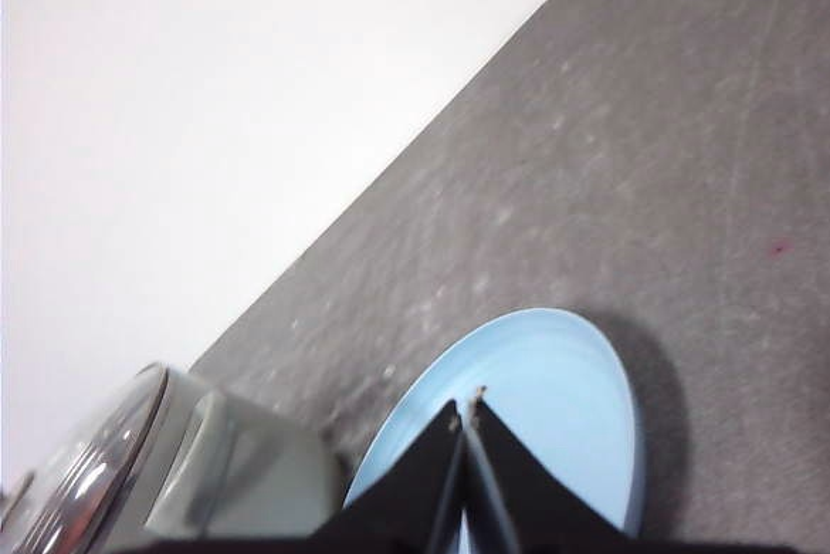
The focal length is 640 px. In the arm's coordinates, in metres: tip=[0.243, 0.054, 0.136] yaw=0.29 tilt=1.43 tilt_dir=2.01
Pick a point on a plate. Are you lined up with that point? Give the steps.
Plate: pixel (568, 394)
Where the gripper would land if lowered straight down: below the image
Offset right in the image ≈ -0.043 m
Offset up in the image ≈ 0.131 m
Image right, in the arm's axes = (cos(yaw), sin(yaw)) = (cos(0.29), sin(0.29)) = (0.958, 0.286)
Image up, in the arm's axes = (-sin(yaw), cos(yaw)) = (-0.286, 0.958)
Move = offset right · image right + offset up · image up = -0.043 · (0.958, 0.286) + 0.131 · (-0.286, 0.958) = (-0.079, 0.113) m
New position = tip + move = (0.243, 0.054) + (-0.079, 0.113) = (0.164, 0.167) m
Distance to move = √((-0.079)² + 0.113²) = 0.138 m
Lined up (within 0.02 m)? 0.138 ≥ 0.02, so no
